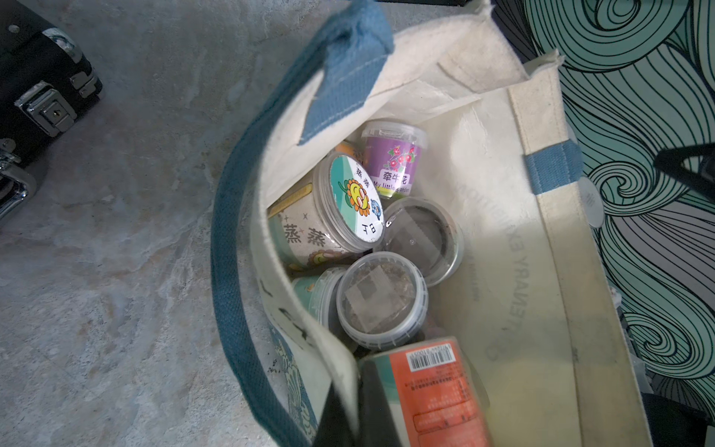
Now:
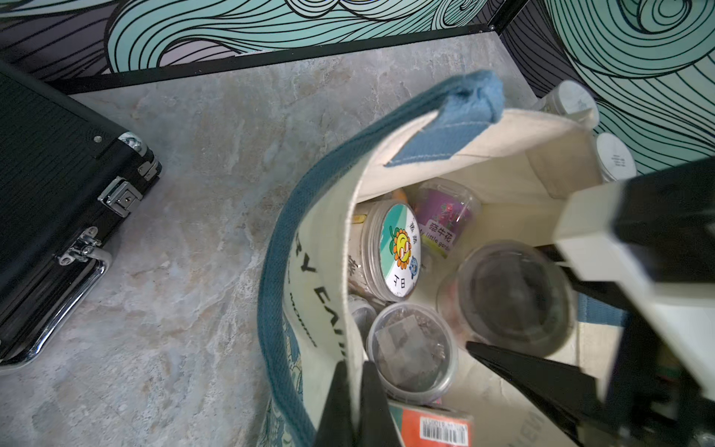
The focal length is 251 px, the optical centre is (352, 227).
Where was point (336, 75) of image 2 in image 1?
[312, 20]
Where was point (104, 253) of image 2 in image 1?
[25, 174]
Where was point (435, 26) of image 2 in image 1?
out of view
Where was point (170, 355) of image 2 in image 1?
[114, 297]
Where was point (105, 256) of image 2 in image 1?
[27, 179]
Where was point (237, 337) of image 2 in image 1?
[193, 282]
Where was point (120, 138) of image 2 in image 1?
[44, 32]
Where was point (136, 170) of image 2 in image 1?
[68, 79]
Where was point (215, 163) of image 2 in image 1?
[170, 93]
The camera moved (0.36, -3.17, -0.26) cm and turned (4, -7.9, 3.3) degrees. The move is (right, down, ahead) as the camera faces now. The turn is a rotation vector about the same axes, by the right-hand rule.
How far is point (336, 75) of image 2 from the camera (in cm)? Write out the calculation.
Match in image 1: (312, 20)
Lens distortion: small, but non-square pixels can throw off triangulation
Depth: about 39.8 cm
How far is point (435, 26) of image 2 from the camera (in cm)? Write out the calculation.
Match in image 1: out of view, so can't triangulate
Depth: about 52.4 cm
